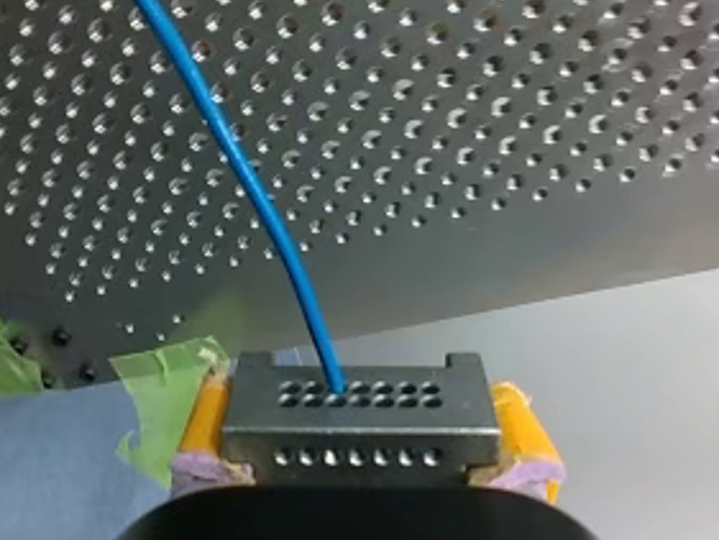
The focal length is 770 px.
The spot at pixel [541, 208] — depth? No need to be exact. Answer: I'd estimate 38 centimetres.
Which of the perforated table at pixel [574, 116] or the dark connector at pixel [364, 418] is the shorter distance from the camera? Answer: Should be the dark connector.
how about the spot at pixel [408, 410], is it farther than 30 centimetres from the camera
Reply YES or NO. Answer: NO
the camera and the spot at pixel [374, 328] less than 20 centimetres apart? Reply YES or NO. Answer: NO
